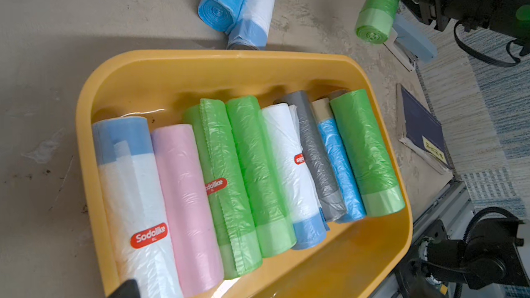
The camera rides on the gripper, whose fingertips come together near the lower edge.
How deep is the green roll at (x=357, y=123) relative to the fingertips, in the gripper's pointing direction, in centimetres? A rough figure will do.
25 centimetres.
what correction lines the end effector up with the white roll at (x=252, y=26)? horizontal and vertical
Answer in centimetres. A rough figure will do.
3 centimetres to the left, 4 centimetres up.
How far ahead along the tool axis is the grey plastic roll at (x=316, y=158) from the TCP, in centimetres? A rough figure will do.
21 centimetres.
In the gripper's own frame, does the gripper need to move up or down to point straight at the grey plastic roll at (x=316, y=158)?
Down.
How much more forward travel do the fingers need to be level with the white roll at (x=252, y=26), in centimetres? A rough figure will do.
27 centimetres.
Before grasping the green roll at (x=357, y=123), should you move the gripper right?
Yep.
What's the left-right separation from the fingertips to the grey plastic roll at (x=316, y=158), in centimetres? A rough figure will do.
5 centimetres to the right.
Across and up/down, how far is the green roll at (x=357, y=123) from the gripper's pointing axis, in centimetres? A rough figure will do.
10 centimetres to the right, 6 centimetres down.
